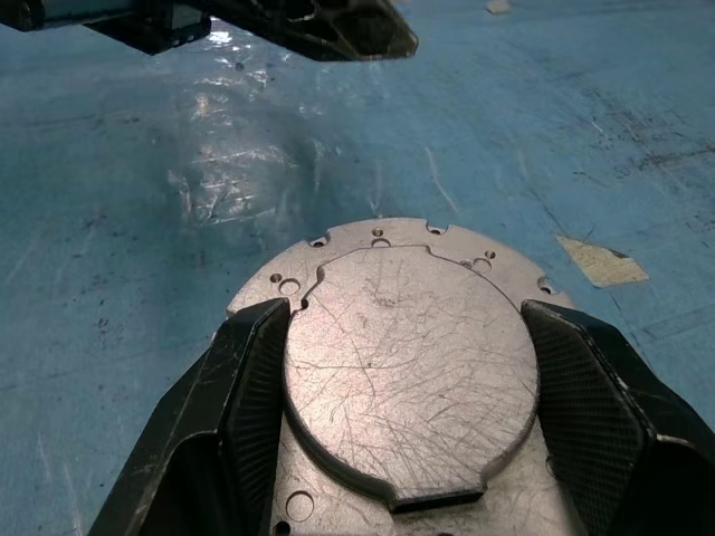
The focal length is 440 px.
the spot at [91, 426] observed depth:
13 centimeters
the spot at [201, 261] observed depth:
16 centimeters
the spot at [342, 18] observed depth:
12 centimeters
the spot at [361, 247] observed depth:
12 centimeters
the spot at [625, 354] observed depth:
7 centimeters
